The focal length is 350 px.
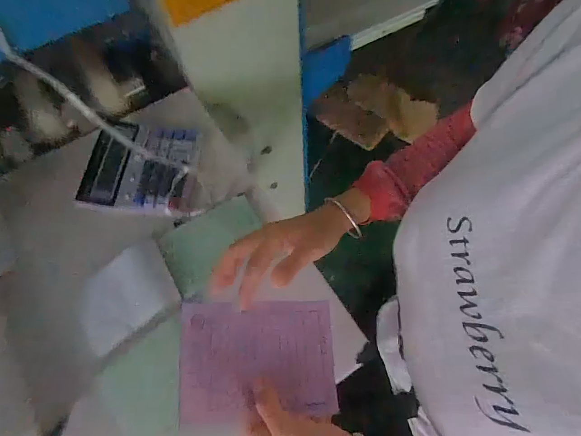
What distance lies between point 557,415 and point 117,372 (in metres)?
0.452

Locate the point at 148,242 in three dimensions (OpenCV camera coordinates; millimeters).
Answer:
(-209, 36, 519)

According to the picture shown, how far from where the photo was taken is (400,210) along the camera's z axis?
0.409 m

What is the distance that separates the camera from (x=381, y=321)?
18.07 inches

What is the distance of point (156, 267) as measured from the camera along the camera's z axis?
507 millimetres

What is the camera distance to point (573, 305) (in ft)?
0.625

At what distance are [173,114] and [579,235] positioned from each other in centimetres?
66.7

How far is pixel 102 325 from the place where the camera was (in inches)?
18.63

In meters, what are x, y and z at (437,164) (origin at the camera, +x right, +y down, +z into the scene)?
(0.169, -0.061, 0.407)

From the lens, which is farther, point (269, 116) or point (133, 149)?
point (269, 116)

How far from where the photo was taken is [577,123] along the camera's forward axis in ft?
0.666

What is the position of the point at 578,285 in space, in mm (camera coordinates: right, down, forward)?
(155, 36, 190)

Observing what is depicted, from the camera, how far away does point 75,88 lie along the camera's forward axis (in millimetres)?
613

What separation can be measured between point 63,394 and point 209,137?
412 mm

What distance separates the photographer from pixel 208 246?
1.700 feet

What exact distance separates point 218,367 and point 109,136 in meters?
0.412

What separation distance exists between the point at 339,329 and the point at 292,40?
480 millimetres

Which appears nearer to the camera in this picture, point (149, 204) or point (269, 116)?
point (149, 204)

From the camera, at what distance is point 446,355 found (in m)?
0.263

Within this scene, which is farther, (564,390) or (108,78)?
(108,78)

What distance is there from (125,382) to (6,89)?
495 mm

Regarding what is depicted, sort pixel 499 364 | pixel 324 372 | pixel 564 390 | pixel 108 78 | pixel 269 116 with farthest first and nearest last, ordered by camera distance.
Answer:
pixel 269 116, pixel 108 78, pixel 324 372, pixel 499 364, pixel 564 390

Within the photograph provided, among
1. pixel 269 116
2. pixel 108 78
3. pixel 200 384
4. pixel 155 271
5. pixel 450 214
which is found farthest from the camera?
pixel 269 116
